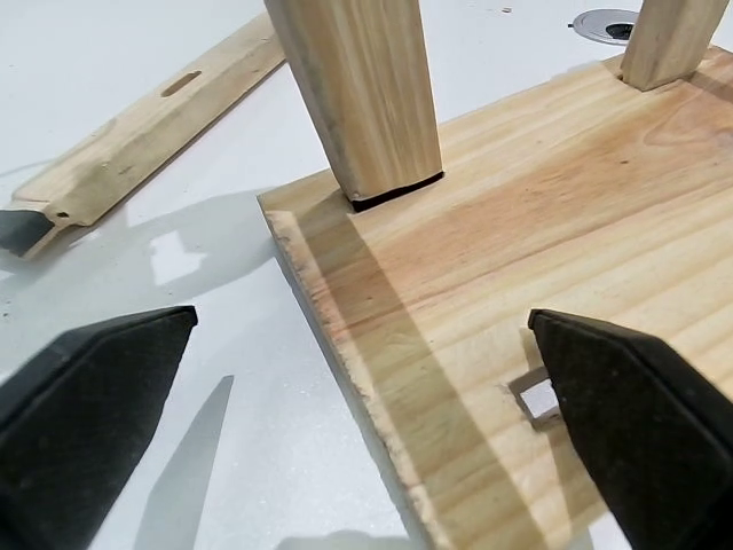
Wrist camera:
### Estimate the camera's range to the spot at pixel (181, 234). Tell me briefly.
In this image, the depth of the spot at pixel (181, 234) is roughly 17.3 centimetres.

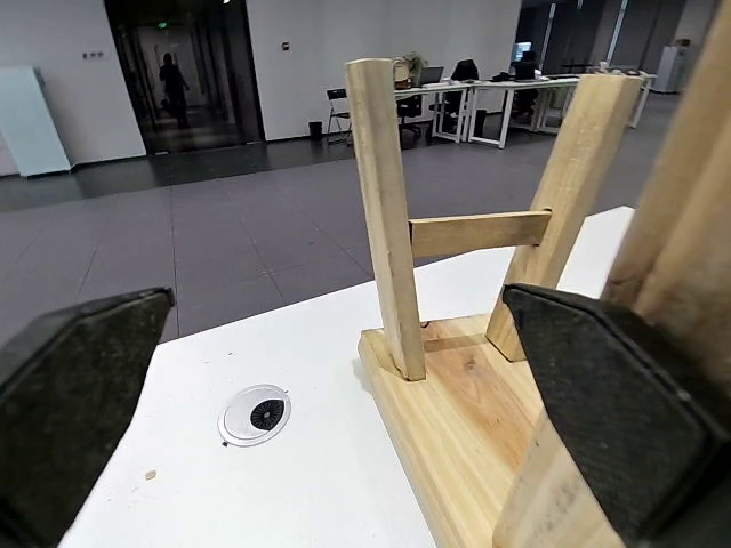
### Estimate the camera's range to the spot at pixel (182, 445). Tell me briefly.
In this image, the depth of the spot at pixel (182, 445) is roughly 27.6 centimetres.

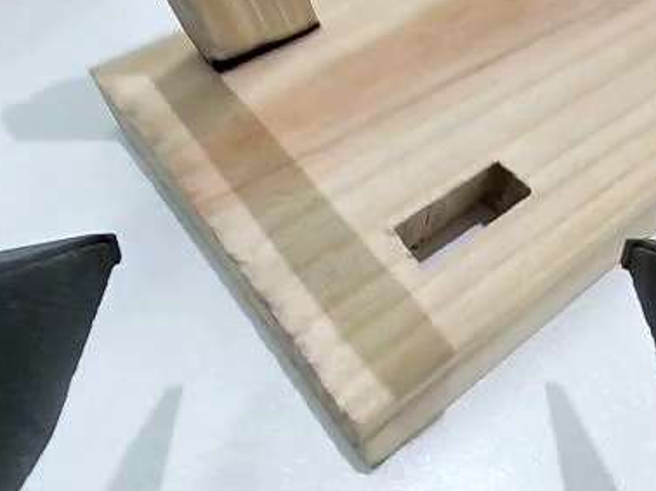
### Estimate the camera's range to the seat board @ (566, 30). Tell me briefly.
In this image, the depth of the seat board @ (566, 30) is roughly 16.8 centimetres.

